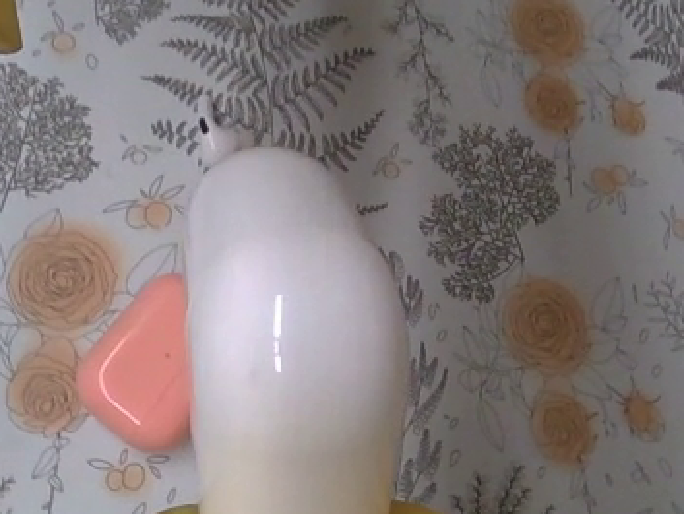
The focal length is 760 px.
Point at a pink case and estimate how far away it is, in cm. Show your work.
Location: (140, 365)
Edge pixels: (130, 303), (136, 446)
Apparent span = sqrt((136 - 130)**2 + (446 - 303)**2) = 143 px
Real span ~ 4.9 cm
Distance = focal length * real span / apparent span = 760 * 4.9 / 143 = 26.0 cm
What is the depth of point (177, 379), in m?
0.258
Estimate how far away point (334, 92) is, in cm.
32.5
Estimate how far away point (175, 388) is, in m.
0.257
